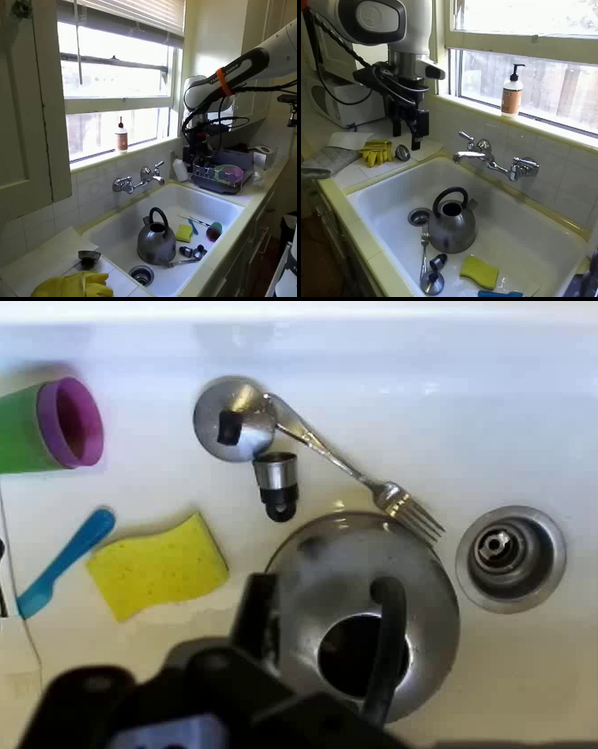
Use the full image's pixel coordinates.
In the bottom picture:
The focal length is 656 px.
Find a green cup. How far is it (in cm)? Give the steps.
Pixel: (5, 434)
Opposite edges: (22, 388), (34, 472)
Size in pixels = √((34 - 22)² + (472 - 388)²) = 85 px
Actual size ≈ 6.7 cm
Distance = focal length · actual size / size in pixels = 656 · 6.7 / 85 = 51.7 cm
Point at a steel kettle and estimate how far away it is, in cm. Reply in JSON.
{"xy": [327, 563], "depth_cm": 56.2}
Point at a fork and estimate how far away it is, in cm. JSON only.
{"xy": [339, 460], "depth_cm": 60.7}
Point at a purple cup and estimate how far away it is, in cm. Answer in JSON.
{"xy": [66, 424], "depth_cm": 55.4}
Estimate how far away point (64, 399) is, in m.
0.549
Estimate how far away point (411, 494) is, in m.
0.626
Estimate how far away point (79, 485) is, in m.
0.602
